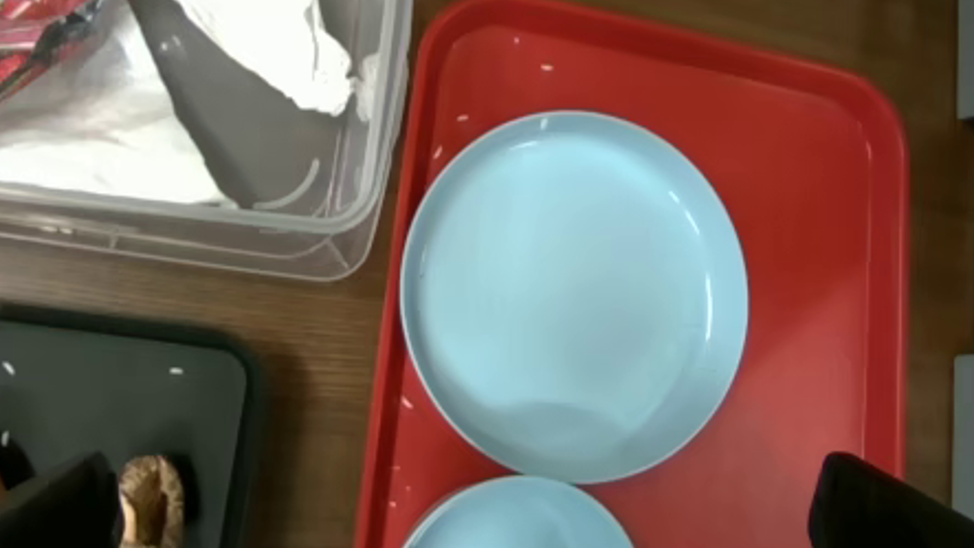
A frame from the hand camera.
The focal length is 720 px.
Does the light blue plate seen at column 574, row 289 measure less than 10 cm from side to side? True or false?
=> false
